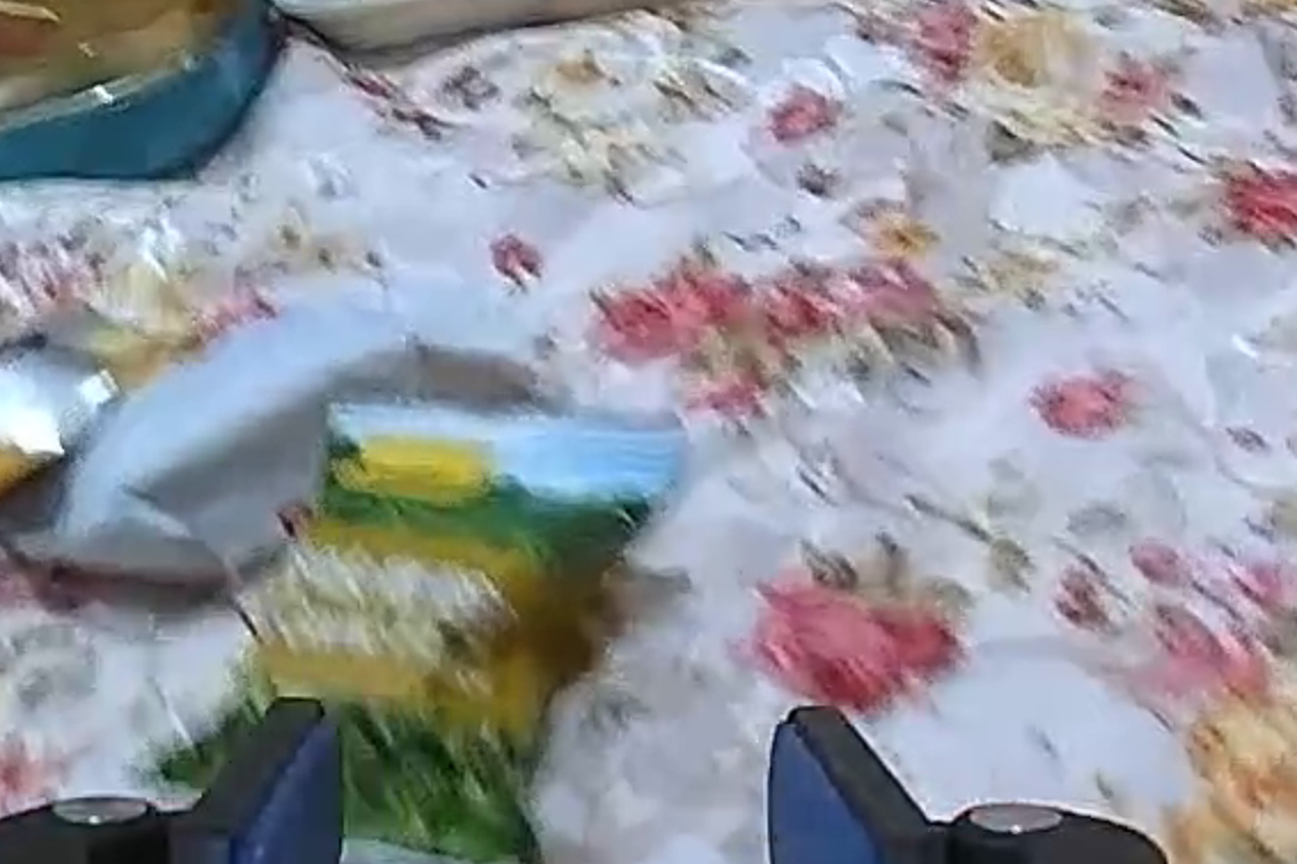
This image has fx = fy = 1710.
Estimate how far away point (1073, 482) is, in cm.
22.7
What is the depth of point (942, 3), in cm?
32.9
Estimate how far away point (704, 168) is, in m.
0.32
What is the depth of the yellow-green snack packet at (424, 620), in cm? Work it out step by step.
Physical size ≈ 3.9 cm
Edges: (273, 567), (576, 673)
Apparent size = √((576 - 273)² + (673 - 567)²) = 321 px
Distance = focal length × physical size / apparent size = 1710 × 3.9 / 321 = 20.8 cm
